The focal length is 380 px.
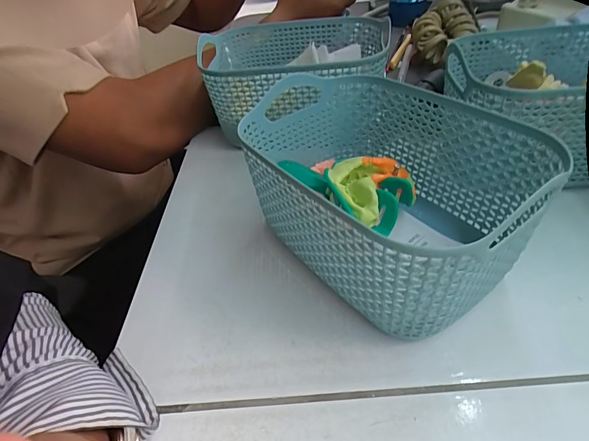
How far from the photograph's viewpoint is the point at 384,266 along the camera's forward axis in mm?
161

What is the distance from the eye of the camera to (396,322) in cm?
18.7

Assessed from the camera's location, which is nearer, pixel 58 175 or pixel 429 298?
pixel 429 298

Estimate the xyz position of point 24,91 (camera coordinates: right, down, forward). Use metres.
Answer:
(-0.228, -0.108, 0.316)

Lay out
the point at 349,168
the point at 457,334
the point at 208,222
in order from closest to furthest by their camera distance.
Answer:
the point at 457,334 → the point at 349,168 → the point at 208,222

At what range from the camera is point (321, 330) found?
0.22m

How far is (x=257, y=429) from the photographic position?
18.1 centimetres

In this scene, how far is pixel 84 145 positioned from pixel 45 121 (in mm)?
38

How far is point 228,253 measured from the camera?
10.74 inches

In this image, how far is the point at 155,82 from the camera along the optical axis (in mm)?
354

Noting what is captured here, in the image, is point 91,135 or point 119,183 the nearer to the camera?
point 91,135

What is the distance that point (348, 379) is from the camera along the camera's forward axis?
0.19m

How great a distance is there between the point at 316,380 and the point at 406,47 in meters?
0.47

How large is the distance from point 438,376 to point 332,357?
54mm

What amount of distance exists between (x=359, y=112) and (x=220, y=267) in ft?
0.50

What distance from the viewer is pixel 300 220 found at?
8.11 inches

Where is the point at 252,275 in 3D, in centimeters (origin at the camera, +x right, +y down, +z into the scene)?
(-2.8, 3.7, 25.6)

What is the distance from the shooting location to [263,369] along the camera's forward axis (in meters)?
0.20

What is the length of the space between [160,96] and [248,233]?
6.69 inches

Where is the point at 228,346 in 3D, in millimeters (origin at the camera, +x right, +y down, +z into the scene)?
(-38, 72, 216)

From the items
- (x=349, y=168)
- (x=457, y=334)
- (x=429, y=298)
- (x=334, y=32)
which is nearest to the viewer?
(x=429, y=298)

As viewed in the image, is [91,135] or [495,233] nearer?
[495,233]

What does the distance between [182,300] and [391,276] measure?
0.14 m
